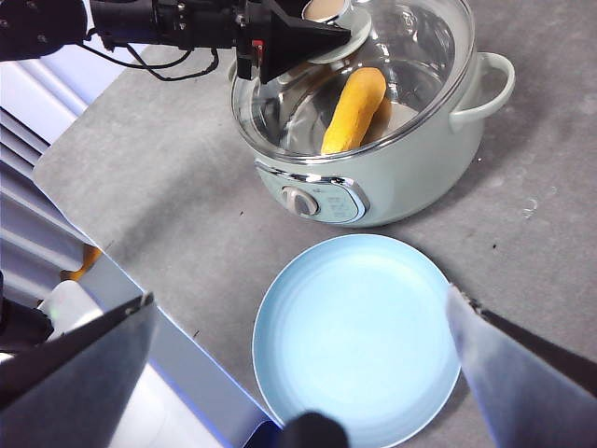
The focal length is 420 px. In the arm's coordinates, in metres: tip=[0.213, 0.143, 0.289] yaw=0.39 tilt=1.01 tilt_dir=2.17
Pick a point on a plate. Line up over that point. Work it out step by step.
Plate: pixel (354, 335)
Where the gripper would land: (406, 433)
Offset right in the image ≈ -0.039 m
Offset up in the image ≈ 0.087 m
Image right, in the arm's axes = (cos(yaw), sin(yaw)) = (cos(0.39), sin(0.39)) = (0.925, 0.380)
Image up, in the arm's axes = (-sin(yaw), cos(yaw)) = (-0.380, 0.925)
Move = offset right · image right + offset up · image up = -0.039 · (0.925, 0.380) + 0.087 · (-0.380, 0.925) = (-0.069, 0.066) m
Goal = tip + move = (0.213, 0.143) + (-0.069, 0.066) = (0.144, 0.209) m
Distance to move = √((-0.069)² + 0.066²) = 0.095 m
Lined up to begin with (within 0.02 m)? 0.095 ≥ 0.02, so no
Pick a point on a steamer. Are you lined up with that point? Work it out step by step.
Steamer: pixel (420, 176)
Where the gripper would land: (406, 433)
Offset right in the image ≈ 0.047 m
Offset up in the image ≈ 0.196 m
Image right, in the arm's axes = (cos(yaw), sin(yaw)) = (cos(0.39), sin(0.39)) = (0.925, 0.380)
Image up, in the arm's axes = (-sin(yaw), cos(yaw)) = (-0.380, 0.925)
Move = offset right · image right + offset up · image up = 0.047 · (0.925, 0.380) + 0.196 · (-0.380, 0.925) = (-0.031, 0.199) m
Goal = tip + move = (0.213, 0.143) + (-0.031, 0.199) = (0.182, 0.342) m
Distance to move = √((-0.031)² + 0.199²) = 0.201 m
Lined up (within 0.02 m)? 0.201 ≥ 0.02, so no
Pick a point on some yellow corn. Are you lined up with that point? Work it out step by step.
Yellow corn: pixel (354, 108)
Where the gripper would land: (406, 433)
Offset right in the image ≈ -0.005 m
Offset up in the image ≈ 0.294 m
Image right, in the arm's axes = (cos(yaw), sin(yaw)) = (cos(0.39), sin(0.39)) = (0.925, 0.380)
Image up, in the arm's axes = (-sin(yaw), cos(yaw)) = (-0.380, 0.925)
Move = offset right · image right + offset up · image up = -0.005 · (0.925, 0.380) + 0.294 · (-0.380, 0.925) = (-0.116, 0.270) m
Goal = tip + move = (0.213, 0.143) + (-0.116, 0.270) = (0.097, 0.413) m
Distance to move = √((-0.116)² + 0.270²) = 0.294 m
Lined up (within 0.02 m)? 0.294 ≥ 0.02, so no
